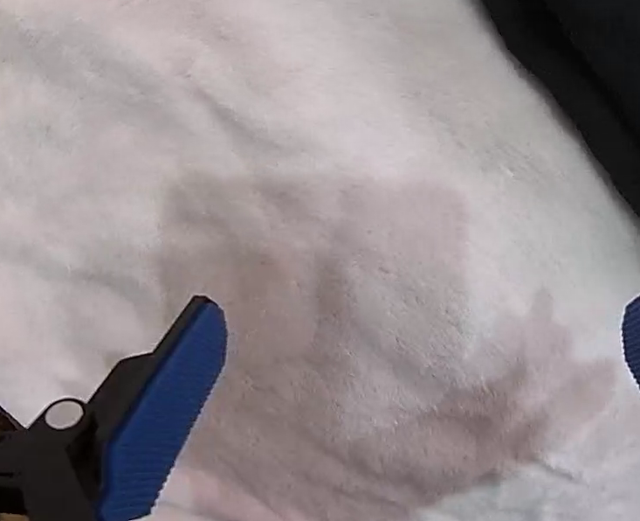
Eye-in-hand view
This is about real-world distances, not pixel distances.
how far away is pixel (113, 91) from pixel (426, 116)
113mm
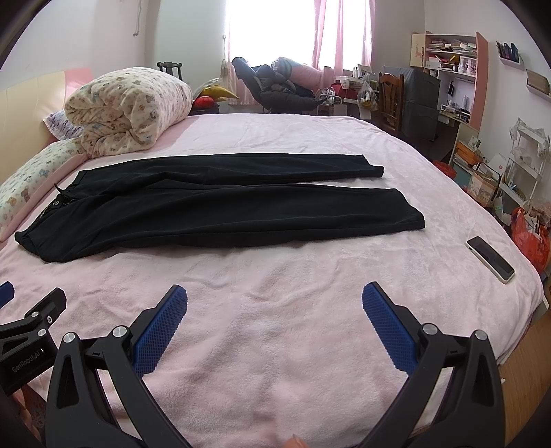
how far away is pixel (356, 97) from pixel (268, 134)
1677mm
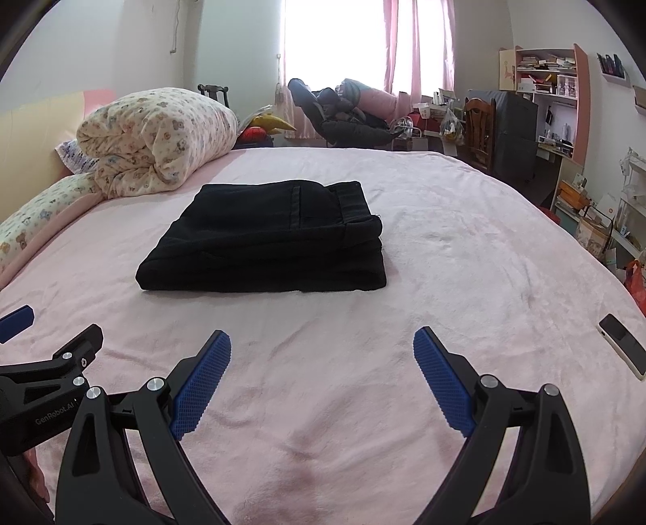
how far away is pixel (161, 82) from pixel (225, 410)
2564mm
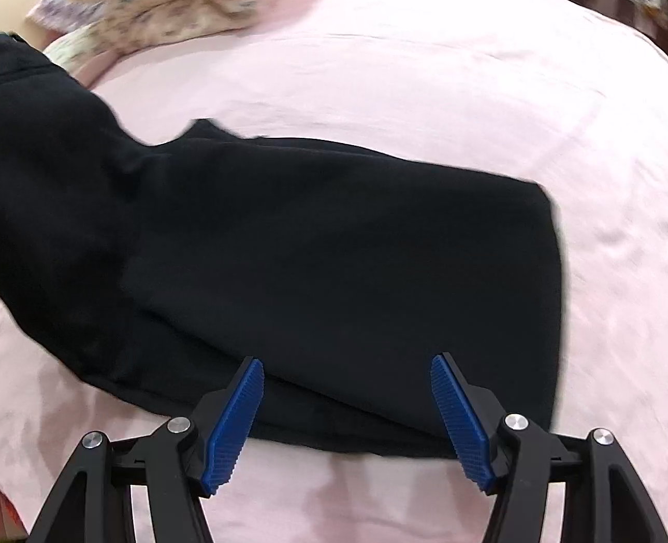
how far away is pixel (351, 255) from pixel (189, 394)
139mm
